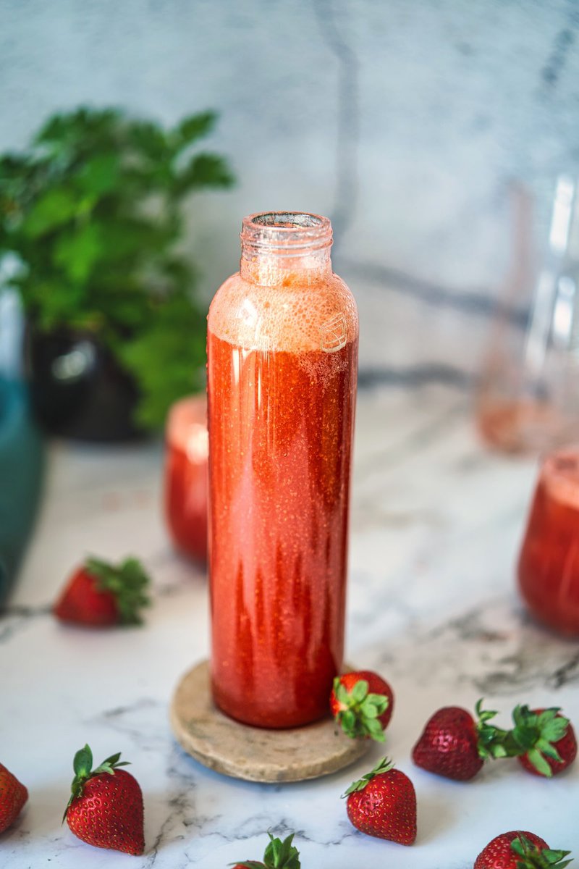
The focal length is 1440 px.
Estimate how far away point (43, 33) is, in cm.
92.9
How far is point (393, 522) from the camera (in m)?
0.919
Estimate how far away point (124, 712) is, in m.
0.732
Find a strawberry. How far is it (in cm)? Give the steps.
Position in the image: (105, 804)
Endpoints: (81, 748), (127, 853)
Size in pixels = √((127 − 81)² + (853 − 748)²) = 115 px
Real size ≈ 5.1 cm
Distance from the camera = focal length × real size / size in pixels = 1440 × 5.1 / 115 = 63.9 cm
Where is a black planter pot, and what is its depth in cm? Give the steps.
Position in the image: (79, 387)
Endpoints: (26, 329), (130, 439)
Size in pixels = √((130 − 26)² + (439 − 329)²) = 151 px
Real size ≈ 10.3 cm
Distance from the camera = focal length × real size / size in pixels = 1440 × 10.3 / 151 = 98.2 cm
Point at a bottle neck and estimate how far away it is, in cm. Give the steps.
Position in the image: (286, 248)
Endpoints: (242, 249), (330, 248)
Size in pixels = √((330 − 242)² + (249 − 248)²) = 88 px
Real size ≈ 3.9 cm
Distance from the camera = focal length × real size / size in pixels = 1440 × 3.9 / 88 = 63.8 cm
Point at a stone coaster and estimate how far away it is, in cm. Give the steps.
Position in the image: (255, 742)
Endpoints: (170, 714), (347, 765)
Size in pixels = √((347 − 170)² + (765 − 714)²) = 184 px
Real size ≈ 8.8 cm
Distance from the camera = focal length × real size / size in pixels = 1440 × 8.8 / 184 = 68.9 cm
